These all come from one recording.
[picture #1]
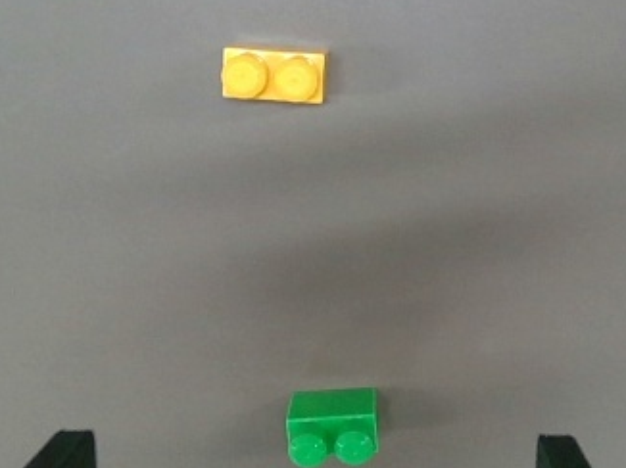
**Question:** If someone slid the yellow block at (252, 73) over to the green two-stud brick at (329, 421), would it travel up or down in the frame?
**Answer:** Down

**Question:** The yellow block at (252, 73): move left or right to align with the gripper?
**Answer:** Right

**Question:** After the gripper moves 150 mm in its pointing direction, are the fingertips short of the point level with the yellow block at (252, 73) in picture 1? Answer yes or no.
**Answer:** Yes

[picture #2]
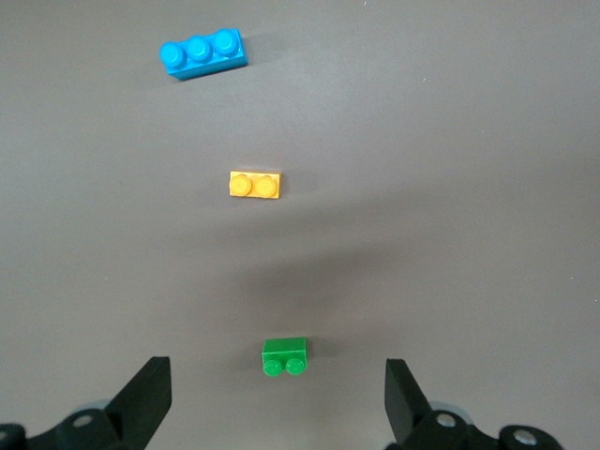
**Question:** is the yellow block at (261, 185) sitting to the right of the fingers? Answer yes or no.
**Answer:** No

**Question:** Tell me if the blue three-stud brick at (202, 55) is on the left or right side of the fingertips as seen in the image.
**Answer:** Left

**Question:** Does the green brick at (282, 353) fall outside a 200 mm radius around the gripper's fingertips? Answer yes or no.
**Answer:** Yes

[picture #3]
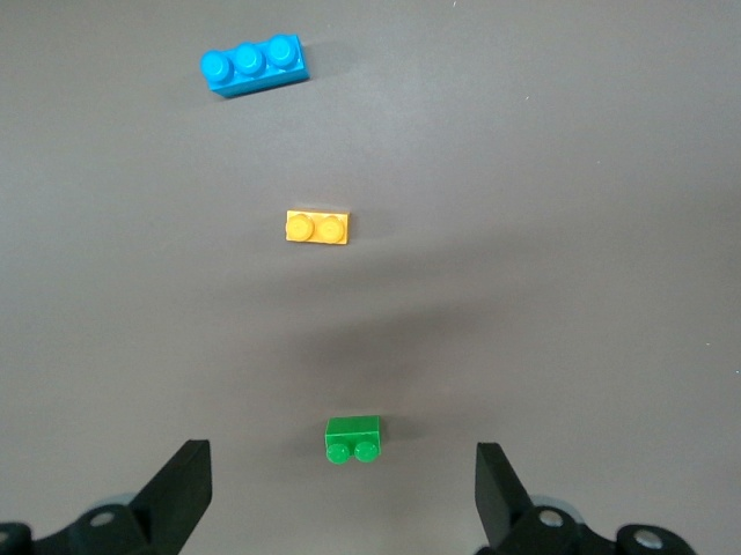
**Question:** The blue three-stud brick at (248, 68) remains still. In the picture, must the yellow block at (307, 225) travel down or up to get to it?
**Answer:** Up

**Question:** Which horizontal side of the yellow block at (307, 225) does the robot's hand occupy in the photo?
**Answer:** Right

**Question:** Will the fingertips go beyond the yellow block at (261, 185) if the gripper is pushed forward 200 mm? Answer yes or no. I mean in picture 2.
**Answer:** No

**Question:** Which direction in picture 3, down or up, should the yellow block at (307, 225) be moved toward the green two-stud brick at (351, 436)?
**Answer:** Down

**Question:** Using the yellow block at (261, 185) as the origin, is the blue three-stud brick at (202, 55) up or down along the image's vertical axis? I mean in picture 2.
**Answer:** Up

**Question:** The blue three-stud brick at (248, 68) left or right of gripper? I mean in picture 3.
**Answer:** Left

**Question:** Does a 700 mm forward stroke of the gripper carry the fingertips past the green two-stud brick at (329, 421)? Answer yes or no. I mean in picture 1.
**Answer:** Yes

